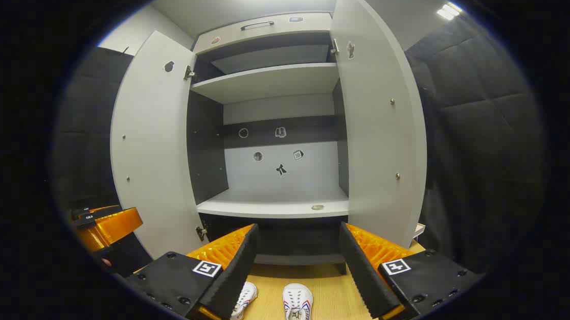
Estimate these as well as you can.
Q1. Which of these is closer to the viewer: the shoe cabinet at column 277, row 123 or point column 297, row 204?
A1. Point column 297, row 204.

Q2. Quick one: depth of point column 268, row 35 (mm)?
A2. Around 368mm.

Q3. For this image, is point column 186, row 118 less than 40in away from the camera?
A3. Yep.

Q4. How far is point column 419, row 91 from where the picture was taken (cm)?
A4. Around 68.0cm.

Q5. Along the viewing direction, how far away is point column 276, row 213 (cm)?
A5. Around 39.7cm.

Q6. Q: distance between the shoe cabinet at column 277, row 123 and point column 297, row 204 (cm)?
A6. Around 38.5cm.

